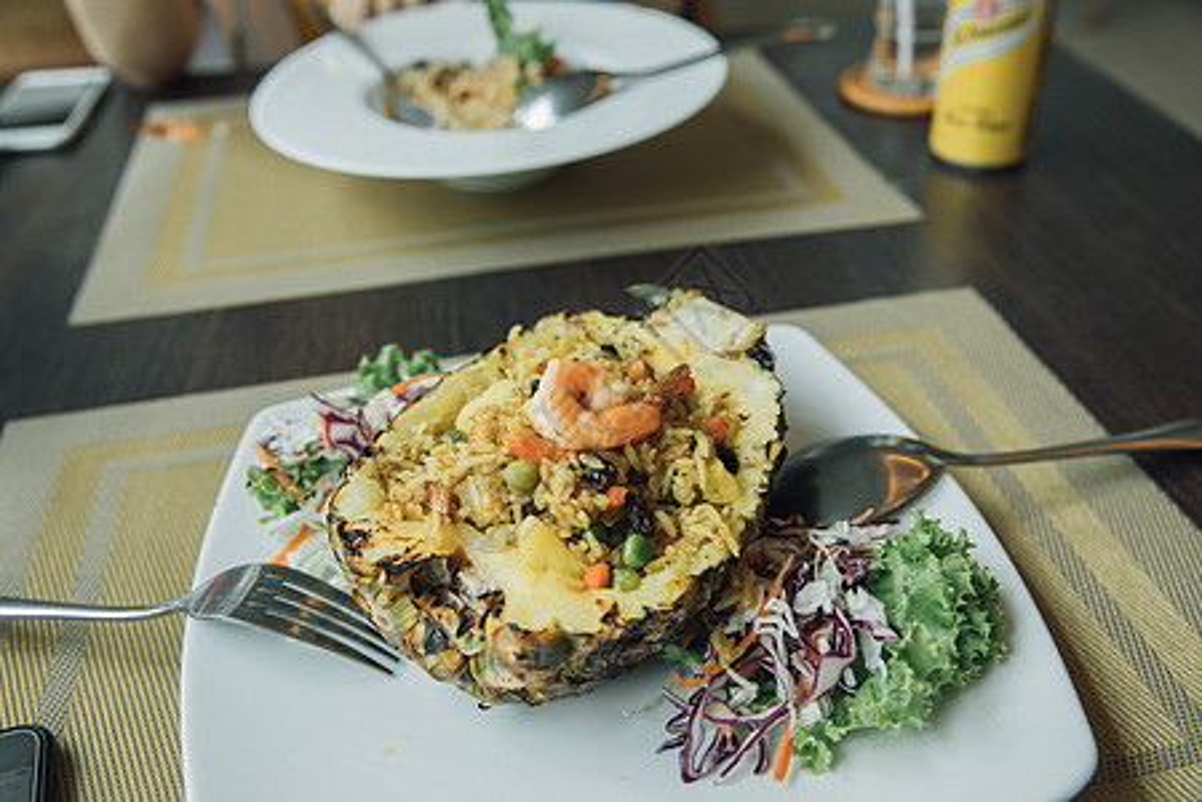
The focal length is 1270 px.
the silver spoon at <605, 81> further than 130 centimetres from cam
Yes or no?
No
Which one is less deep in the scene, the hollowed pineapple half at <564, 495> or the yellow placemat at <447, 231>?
The hollowed pineapple half
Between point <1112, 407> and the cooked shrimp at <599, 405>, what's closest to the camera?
The cooked shrimp at <599, 405>
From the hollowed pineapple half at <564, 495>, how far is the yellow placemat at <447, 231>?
Around 29.6 centimetres
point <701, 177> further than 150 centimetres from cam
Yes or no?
No
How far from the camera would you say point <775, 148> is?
Around 70.0 centimetres
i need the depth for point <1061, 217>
Around 63.0 centimetres
